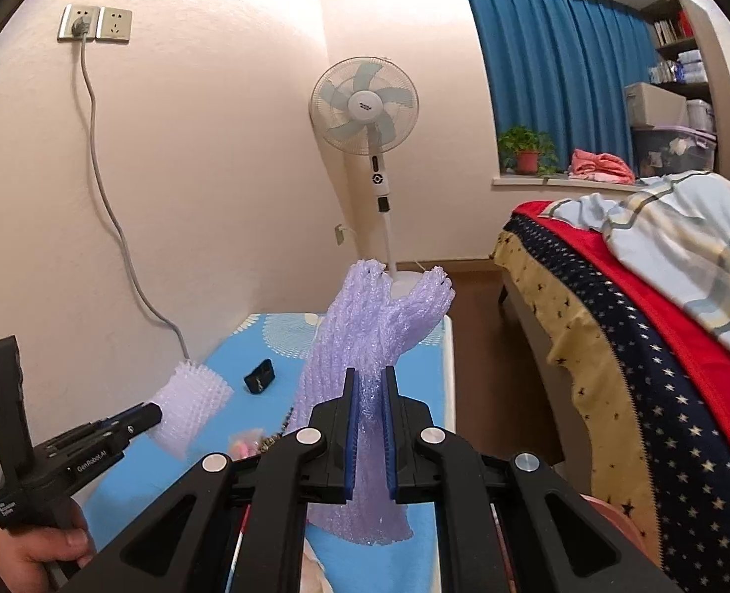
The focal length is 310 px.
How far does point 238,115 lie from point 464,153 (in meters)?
1.093

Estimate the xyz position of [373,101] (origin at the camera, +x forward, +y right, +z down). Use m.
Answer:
(1.003, 0.030, -0.750)

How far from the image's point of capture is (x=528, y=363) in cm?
91.0

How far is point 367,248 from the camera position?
1.659m

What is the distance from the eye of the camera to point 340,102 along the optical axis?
104.3cm

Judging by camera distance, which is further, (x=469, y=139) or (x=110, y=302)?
(x=469, y=139)

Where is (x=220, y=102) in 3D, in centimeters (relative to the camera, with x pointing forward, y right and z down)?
(57.1, -35.1, -47.1)

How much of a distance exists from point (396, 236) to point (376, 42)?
3.555 feet

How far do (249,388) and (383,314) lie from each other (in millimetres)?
402

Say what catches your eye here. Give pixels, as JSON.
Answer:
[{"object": "purple foam net", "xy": [369, 354]}]

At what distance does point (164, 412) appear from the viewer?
0.666ft

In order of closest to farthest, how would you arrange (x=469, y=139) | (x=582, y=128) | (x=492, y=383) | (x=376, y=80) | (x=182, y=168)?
(x=182, y=168) → (x=492, y=383) → (x=376, y=80) → (x=469, y=139) → (x=582, y=128)

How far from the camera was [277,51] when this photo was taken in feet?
2.585

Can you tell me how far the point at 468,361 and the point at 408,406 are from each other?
38.41 inches

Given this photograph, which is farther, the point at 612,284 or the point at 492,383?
the point at 492,383

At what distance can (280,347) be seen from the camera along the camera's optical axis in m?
0.583

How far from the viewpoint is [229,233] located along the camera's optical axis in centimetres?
65.6

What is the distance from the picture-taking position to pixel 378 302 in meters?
0.158
